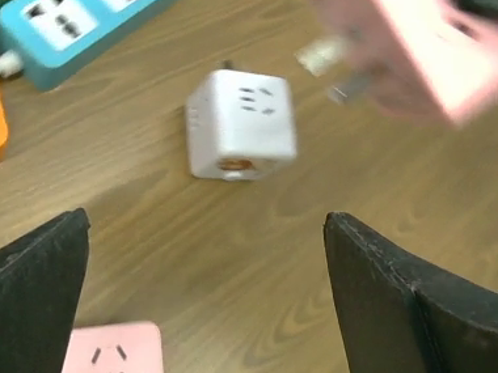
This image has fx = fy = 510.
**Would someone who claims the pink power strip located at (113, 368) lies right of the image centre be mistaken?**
Yes.

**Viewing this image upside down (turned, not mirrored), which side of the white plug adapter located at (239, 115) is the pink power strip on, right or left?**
Right.

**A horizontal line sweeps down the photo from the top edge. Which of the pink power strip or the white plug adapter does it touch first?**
The white plug adapter.

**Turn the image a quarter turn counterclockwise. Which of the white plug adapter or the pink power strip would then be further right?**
The pink power strip.

